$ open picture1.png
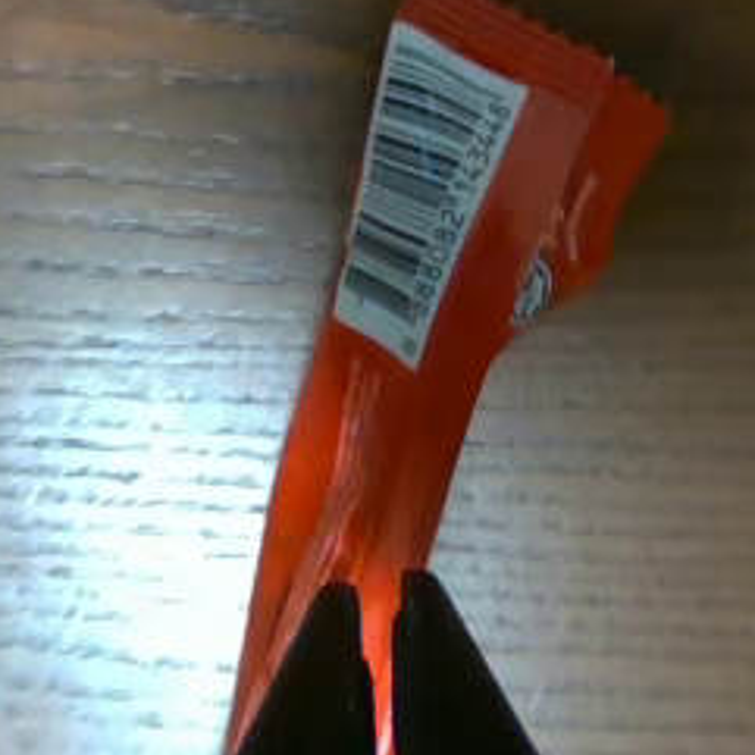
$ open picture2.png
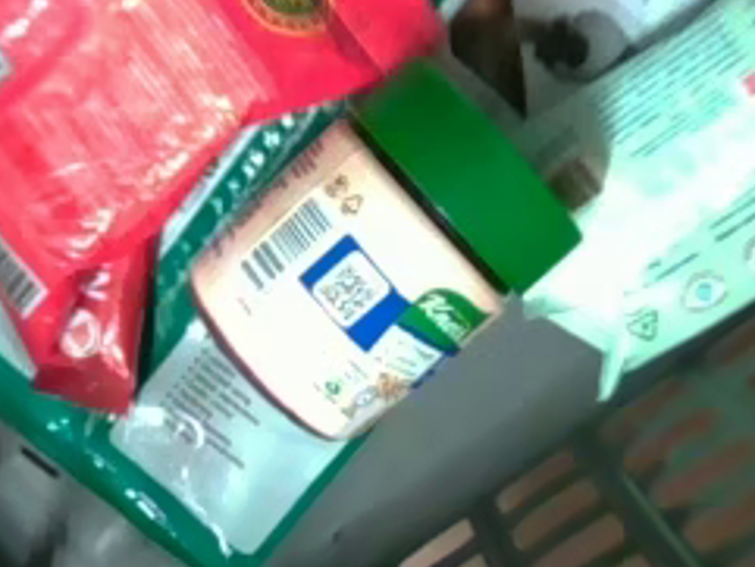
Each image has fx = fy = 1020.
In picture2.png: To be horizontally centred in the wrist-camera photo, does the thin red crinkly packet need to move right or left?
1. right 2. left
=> 1
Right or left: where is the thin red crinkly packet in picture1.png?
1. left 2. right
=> 2
